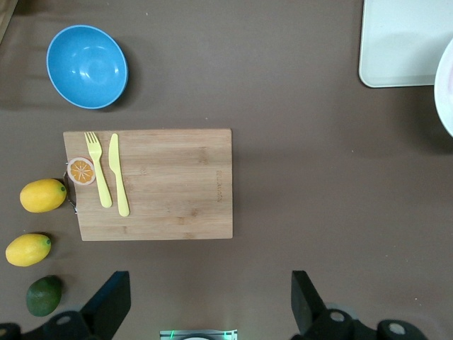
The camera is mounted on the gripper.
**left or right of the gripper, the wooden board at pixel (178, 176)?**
Left

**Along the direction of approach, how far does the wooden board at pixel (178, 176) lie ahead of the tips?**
40.0 cm

